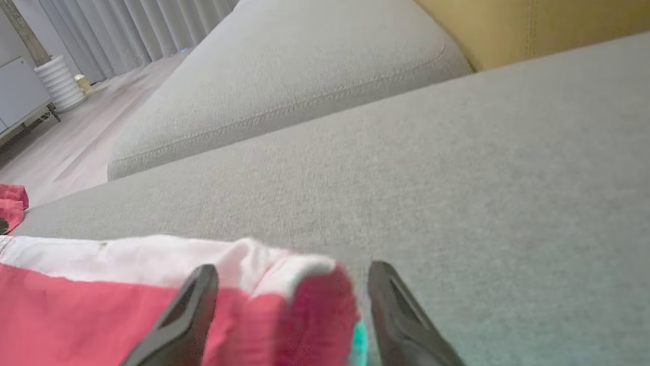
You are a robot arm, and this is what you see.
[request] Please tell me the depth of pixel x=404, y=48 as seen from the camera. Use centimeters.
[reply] 52.9 cm
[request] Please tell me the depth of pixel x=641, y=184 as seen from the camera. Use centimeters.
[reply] 16.1 cm
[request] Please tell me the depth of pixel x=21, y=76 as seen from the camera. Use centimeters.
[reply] 255.7 cm
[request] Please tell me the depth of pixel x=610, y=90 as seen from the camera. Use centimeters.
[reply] 23.4 cm
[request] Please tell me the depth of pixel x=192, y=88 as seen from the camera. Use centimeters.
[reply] 61.5 cm
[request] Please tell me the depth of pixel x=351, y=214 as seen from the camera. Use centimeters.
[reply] 19.0 cm
